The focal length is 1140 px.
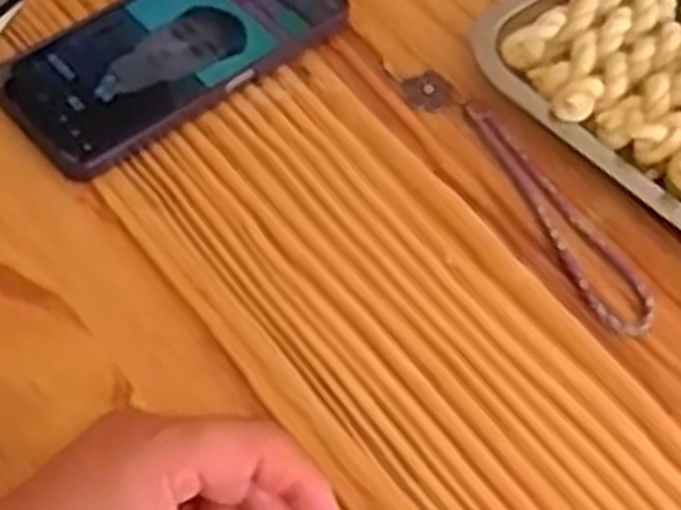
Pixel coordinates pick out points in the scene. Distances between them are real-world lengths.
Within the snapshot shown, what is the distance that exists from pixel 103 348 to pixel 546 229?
0.188 meters

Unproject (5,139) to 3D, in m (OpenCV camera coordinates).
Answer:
(-0.146, -0.050, 0.490)

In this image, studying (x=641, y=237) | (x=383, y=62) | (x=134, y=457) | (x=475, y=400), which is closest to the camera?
(x=134, y=457)

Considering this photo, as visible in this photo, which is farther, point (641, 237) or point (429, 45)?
point (429, 45)

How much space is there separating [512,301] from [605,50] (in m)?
0.130

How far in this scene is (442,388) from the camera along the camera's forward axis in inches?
17.23

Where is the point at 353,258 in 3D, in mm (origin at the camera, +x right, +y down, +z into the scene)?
(5, 1, 471)

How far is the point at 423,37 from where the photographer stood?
1.755 ft

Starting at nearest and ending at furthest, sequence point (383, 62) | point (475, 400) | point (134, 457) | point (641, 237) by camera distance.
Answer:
point (134, 457) → point (475, 400) → point (641, 237) → point (383, 62)

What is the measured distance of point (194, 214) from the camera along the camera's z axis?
478 mm

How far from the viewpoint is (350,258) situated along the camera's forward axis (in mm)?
471

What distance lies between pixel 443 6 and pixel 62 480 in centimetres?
30.3

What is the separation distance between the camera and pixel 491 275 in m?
0.469

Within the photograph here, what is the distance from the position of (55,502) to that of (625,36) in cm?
32.4

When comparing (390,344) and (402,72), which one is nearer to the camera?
(390,344)

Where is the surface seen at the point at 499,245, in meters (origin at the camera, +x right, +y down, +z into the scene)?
(0.066, -0.004, 0.478)

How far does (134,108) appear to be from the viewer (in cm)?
49.9

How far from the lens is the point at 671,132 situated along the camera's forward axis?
0.485 metres

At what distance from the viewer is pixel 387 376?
17.33 inches

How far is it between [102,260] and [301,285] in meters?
0.082

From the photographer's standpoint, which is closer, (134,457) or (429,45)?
(134,457)

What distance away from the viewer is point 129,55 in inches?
20.18

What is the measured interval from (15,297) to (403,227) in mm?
161
